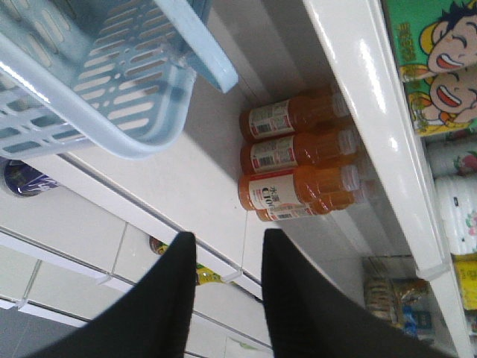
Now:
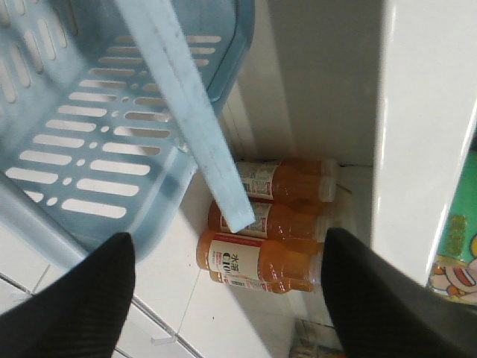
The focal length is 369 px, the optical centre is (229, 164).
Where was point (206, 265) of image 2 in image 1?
[251, 206]
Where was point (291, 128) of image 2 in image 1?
[293, 63]
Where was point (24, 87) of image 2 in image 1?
[48, 67]
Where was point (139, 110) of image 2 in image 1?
[139, 54]
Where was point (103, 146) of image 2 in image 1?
[119, 87]
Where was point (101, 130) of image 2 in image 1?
[115, 77]
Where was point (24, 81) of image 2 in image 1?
[45, 62]
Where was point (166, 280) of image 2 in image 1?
[218, 224]
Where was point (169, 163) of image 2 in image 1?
[172, 78]
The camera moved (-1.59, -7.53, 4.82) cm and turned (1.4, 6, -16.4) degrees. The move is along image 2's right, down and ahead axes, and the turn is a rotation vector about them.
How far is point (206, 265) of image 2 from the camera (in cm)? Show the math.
In image 1: (251, 206)
Lens distortion: small
Without the rotation = (251, 206) rotated by (-1.4, -6, 16.4) degrees = (199, 214)
Shift in y = 214 − 265 = -51 px
Pixels from centre = 214 − 164 = 50 px
Depth = (focal length × move down − pixels from centre × move ahead) ÷ shift = (369 × (-7.53) − 50 × 4.82) ÷ (-51) = (-2778.57 − 241) ÷ (-51) = -3019.57 ÷ (-51) = 59.2 cm
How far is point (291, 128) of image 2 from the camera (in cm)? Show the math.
In image 1: (293, 63)
Lens distortion: small
Without the rotation = (293, 63) rotated by (-1.4, -6, 16.4) degrees = (278, 90)
Shift in y = 90 − 128 = -38 px
Pixels from centre = 90 − 164 = -74 px
Depth = (focal length × move down − pixels from centre × move ahead) ÷ shift = (369 × (-7.53) − (-74) × 4.82) ÷ (-38) = (-2778.57 − (-356.68)) ÷ (-38) = -2421.89 ÷ (-38) = 63.7 cm
